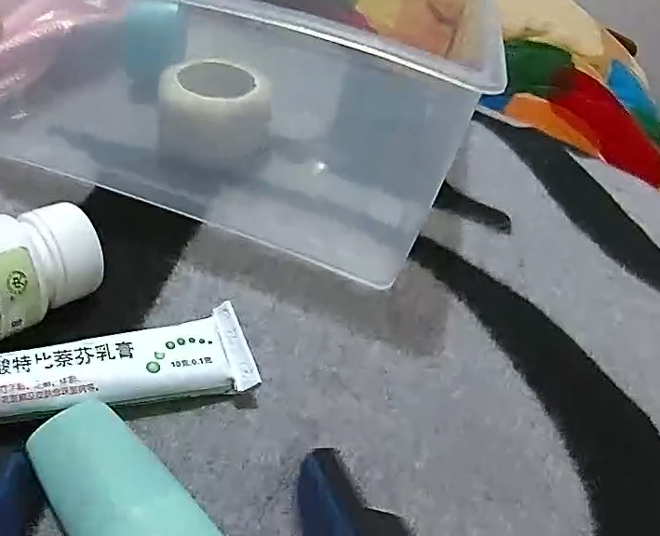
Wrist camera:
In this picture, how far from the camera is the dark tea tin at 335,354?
I can't find the dark tea tin in this picture.

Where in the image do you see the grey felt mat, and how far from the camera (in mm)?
497,445, 139 mm

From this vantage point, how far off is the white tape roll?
I'd estimate 140 mm.

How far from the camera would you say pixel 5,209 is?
That's 156 mm.

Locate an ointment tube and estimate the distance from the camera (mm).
78,376, 112 mm

